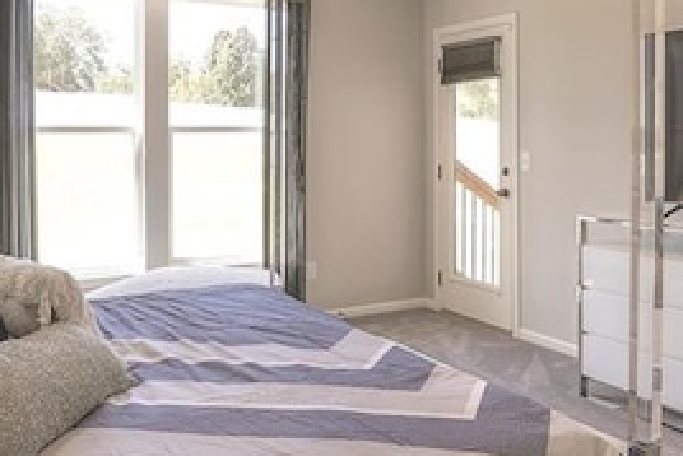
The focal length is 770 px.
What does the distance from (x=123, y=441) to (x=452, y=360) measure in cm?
297

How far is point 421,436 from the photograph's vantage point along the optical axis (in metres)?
1.72

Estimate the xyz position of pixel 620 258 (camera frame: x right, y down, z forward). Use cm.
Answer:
(131, 13, 356)

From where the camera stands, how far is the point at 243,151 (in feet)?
17.0

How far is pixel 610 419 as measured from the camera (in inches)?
140

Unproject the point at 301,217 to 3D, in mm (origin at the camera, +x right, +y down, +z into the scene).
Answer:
(-239, -86, 4924)

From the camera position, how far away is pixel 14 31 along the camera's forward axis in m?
4.20

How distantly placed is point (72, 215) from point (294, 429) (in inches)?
132

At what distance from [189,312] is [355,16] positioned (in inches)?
122

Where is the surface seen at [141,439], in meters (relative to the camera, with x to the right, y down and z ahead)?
(-0.42, 0.44, 1.73)

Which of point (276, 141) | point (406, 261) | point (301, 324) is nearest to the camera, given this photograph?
point (301, 324)

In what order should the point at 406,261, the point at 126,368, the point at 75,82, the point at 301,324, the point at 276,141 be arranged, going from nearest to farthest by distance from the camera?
the point at 126,368, the point at 301,324, the point at 276,141, the point at 75,82, the point at 406,261

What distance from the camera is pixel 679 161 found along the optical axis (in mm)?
3476

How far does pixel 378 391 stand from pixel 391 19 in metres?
3.91

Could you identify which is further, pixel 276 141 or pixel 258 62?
pixel 258 62

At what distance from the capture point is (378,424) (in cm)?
179

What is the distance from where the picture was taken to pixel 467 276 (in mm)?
5422

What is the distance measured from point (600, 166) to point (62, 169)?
3136mm

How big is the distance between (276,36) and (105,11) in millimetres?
1443

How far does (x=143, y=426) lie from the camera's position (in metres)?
1.80

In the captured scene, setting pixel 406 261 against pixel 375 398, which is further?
pixel 406 261

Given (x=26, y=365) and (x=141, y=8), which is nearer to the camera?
(x=26, y=365)

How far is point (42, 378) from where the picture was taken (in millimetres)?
1773
